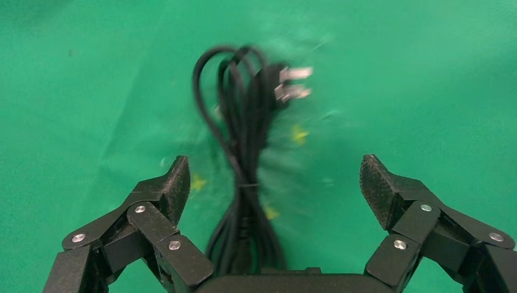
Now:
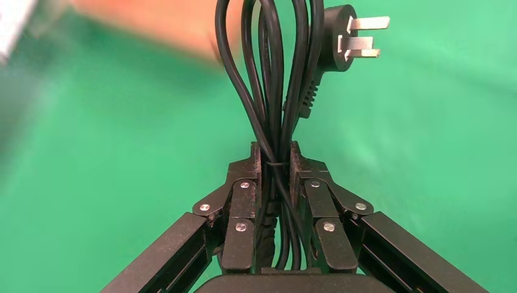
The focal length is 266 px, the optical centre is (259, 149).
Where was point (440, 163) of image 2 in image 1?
[340, 27]
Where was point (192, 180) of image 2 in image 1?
[64, 75]
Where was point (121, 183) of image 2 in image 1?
out of view
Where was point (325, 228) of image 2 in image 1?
on the gripper
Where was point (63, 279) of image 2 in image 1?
out of view
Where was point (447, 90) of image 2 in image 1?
out of view
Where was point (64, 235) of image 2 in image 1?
out of view
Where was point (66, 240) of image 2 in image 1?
out of view
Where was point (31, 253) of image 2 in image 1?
out of view
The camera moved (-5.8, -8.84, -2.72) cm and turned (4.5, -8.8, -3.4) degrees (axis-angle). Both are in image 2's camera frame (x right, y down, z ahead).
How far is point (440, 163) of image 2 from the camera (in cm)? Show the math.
Same point in image 1: (340, 27)
Lens distortion: small
Corrected for the turn = (340, 27) rotated by (-4.5, 8.8, 3.4) degrees = (391, 51)
Parallax in y = 51 − 163 = -112 px
Pixels from centre = 51 − 149 = -98 px
Depth = (focal length × move down − pixels from centre × move ahead) / parallax = (266 × (-8.84) − (-98) × (-2.72)) / (-112) = (-2351.44 − 266.56) / (-112) = -2618 / (-112) = 23.4 cm
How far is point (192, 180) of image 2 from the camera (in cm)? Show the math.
Same point in image 1: (64, 75)
Lens distortion: small
Corrected for the turn = (64, 75) rotated by (-4.5, 8.8, 3.4) degrees = (127, 94)
Parallax in y = 94 − 180 = -86 px
Pixels from centre = 94 − 149 = -55 px
Depth = (focal length × move down − pixels from centre × move ahead) / parallax = (266 × (-8.84) − (-55) × (-2.72)) / (-86) = (-2351.44 − 149.6) / (-86) = -2501.04 / (-86) = 29.1 cm
